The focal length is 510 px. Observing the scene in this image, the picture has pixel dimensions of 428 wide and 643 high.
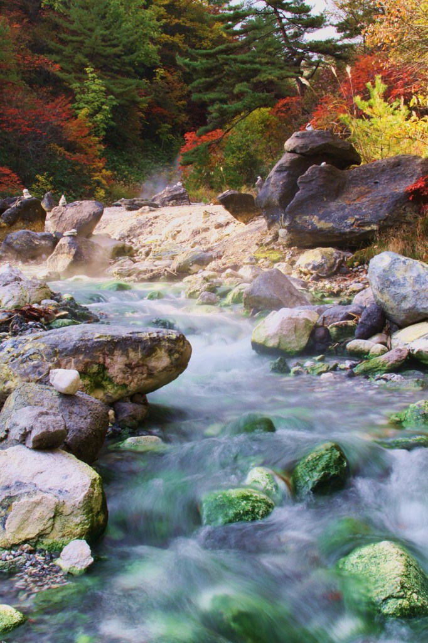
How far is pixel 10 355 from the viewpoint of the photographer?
12.2 ft

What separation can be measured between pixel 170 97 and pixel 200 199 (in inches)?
449

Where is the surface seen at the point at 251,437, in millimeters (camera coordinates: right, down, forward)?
(269, 826, 3646)

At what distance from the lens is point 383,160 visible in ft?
28.2

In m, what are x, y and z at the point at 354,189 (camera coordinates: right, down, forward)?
(2.40, -2.25, 8.79)

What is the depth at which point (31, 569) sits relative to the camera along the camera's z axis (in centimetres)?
223

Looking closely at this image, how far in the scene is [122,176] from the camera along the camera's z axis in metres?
22.5

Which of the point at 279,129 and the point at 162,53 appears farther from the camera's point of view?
the point at 162,53

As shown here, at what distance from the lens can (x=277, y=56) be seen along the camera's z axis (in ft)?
56.4

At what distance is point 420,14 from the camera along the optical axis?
26.1 feet

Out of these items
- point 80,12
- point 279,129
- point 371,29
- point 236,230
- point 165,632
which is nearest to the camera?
point 165,632

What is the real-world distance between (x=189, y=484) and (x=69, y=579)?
39.6 inches

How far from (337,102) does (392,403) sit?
944 cm

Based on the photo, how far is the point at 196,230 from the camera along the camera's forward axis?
1252 centimetres

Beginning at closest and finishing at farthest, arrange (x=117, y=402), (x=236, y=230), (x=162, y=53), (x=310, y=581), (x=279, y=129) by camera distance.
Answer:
(x=310, y=581)
(x=117, y=402)
(x=236, y=230)
(x=279, y=129)
(x=162, y=53)

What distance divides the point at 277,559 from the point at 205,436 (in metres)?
1.36

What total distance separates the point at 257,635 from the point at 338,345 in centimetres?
384

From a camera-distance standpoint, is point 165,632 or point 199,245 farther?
point 199,245

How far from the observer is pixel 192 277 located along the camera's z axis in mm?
9492

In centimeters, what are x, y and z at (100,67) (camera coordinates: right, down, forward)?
(-496, -1112, 2250)

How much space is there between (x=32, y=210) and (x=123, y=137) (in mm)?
12343

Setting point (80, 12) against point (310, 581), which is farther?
point (80, 12)

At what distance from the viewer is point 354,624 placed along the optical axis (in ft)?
6.91
